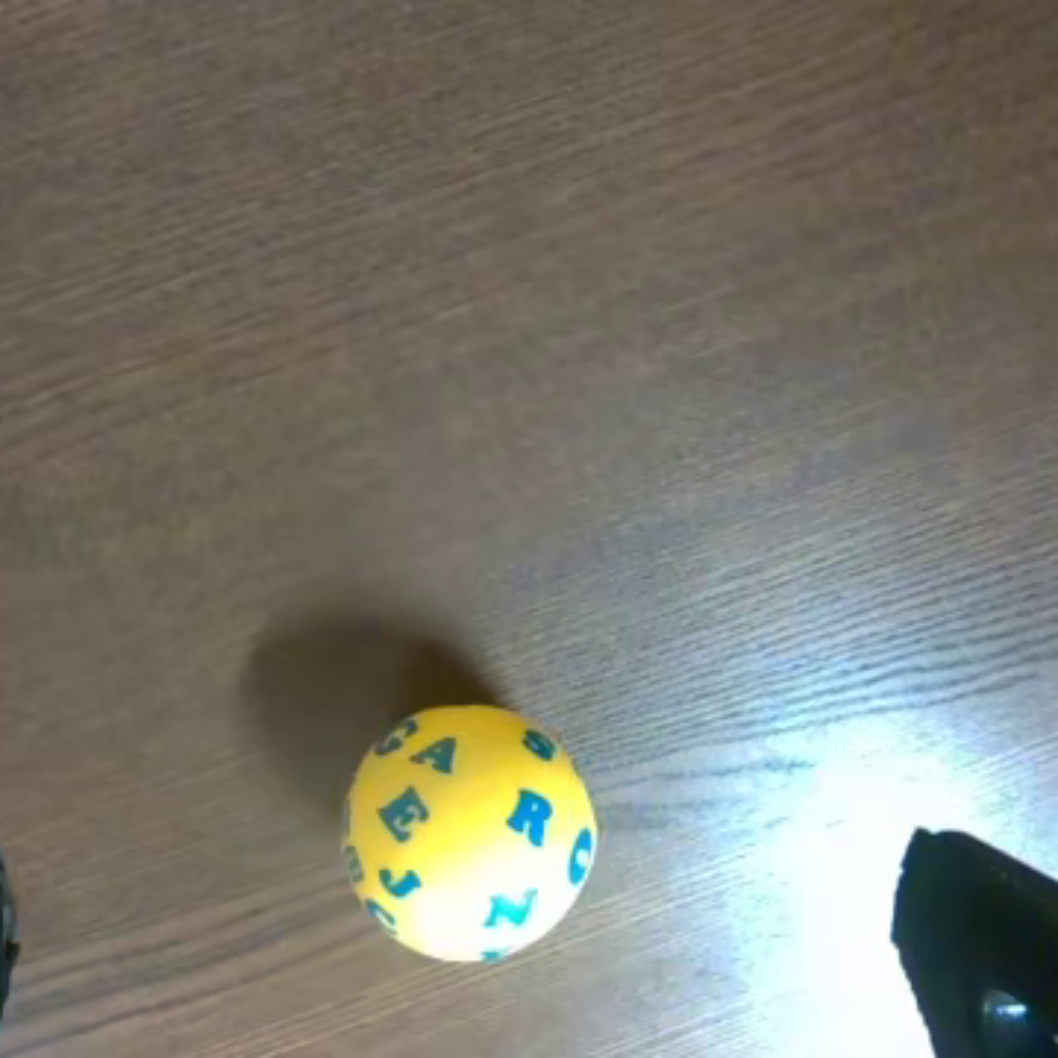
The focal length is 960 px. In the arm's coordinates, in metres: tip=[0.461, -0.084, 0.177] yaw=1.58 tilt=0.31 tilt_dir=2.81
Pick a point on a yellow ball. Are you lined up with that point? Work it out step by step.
Yellow ball: at (468, 833)
Where the gripper would land: (398, 561)
Gap right in the image: about 0.014 m
Gap up in the image: about -0.055 m
Image right, in the arm's axes = (cos(yaw), sin(yaw)) = (cos(1.58), sin(1.58)) = (-0.009, 1.000)
Image up, in the arm's axes = (-sin(yaw), cos(yaw)) = (-1.000, -0.009)
Move = gap right * image right + gap up * image up = 0.014 * (-0.009, 1.000) + (-0.055) * (-1.000, -0.009) = (0.055, 0.014) m
New position = tip + move = (0.461, -0.084) + (0.055, 0.014) = (0.516, -0.070) m
Length of the move = sqrt(0.055^2 + 0.014^2) = 0.057 m
Lined up (within 0.02 m)? 0.057 >= 0.02, so no
